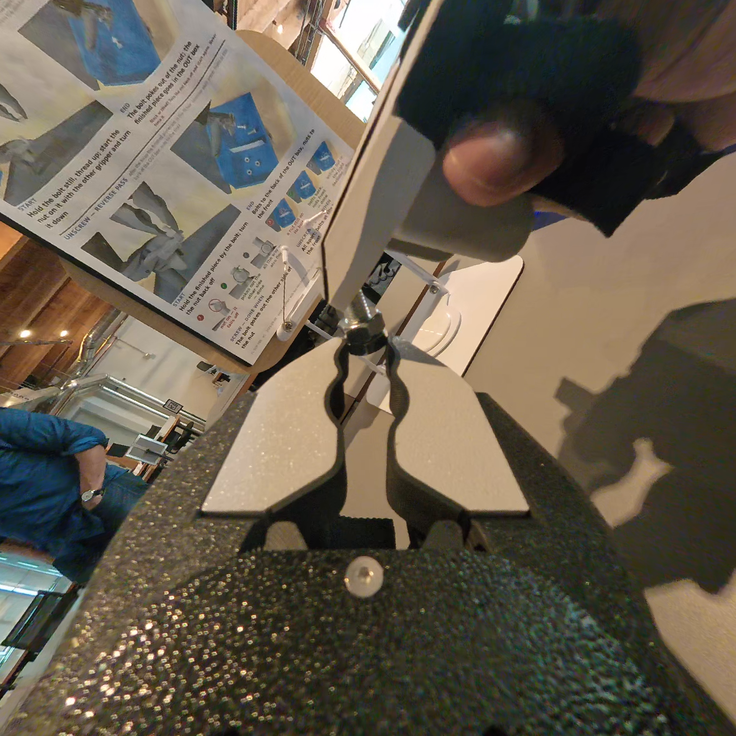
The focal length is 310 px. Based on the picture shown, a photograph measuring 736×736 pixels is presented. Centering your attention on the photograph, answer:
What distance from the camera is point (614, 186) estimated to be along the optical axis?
0.09 meters

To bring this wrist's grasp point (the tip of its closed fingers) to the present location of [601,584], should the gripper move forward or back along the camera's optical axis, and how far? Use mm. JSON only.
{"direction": "back", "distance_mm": 91}

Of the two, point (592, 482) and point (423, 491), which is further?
point (592, 482)

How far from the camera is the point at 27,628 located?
300.4 centimetres

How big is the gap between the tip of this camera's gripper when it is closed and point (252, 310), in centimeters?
24.5

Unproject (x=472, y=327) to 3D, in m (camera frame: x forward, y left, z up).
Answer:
(0.340, -0.115, 0.045)

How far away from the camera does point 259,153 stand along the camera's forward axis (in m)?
0.34

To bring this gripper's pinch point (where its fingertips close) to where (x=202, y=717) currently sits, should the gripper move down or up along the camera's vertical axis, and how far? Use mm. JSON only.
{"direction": "down", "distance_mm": 53}

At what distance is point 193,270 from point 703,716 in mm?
435

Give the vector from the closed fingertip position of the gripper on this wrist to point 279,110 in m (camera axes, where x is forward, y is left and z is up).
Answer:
(0.198, 0.097, 0.272)

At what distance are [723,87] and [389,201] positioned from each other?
9.8 cm

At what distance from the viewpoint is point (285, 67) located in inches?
13.60

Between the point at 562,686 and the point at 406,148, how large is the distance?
105 millimetres

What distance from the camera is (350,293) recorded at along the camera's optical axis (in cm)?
10.6

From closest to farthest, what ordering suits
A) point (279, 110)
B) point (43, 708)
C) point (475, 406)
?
point (43, 708) < point (475, 406) < point (279, 110)

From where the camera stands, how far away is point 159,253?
31.2cm

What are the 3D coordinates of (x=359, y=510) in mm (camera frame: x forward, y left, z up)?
(322, 9, -148)

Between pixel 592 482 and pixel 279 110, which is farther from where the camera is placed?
pixel 279 110

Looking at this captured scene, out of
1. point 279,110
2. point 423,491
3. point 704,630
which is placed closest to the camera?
point 423,491

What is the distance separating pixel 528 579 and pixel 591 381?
20.5 centimetres

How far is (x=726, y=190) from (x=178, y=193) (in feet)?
1.49

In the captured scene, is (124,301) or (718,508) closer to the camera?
(718,508)

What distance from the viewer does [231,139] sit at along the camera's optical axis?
33.1 centimetres

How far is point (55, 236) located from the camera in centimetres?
27.6

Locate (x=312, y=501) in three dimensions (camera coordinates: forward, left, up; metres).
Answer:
(0.068, 0.012, -0.029)

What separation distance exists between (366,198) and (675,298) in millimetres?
225

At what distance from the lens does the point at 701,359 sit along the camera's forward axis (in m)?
0.17
